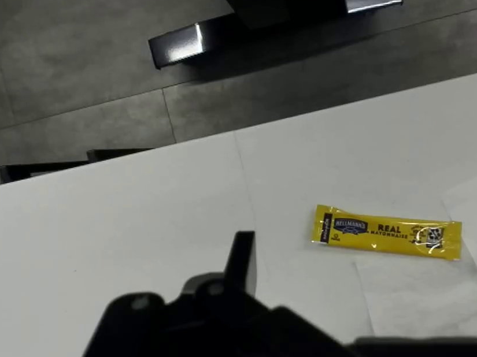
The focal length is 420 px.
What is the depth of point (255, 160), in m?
0.32
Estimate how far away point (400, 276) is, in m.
0.32
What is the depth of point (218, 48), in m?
0.99
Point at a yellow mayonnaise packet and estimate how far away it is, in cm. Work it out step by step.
Pixel: (411, 237)
Edges: (314, 223), (461, 242)
Size in the image = sqrt((461 - 314)**2 + (242 - 223)**2) = 148 px
Actual size ~ 10.9 cm
Depth = focal length * actual size / size in the image = 420 * 10.9 / 148 = 30.9 cm
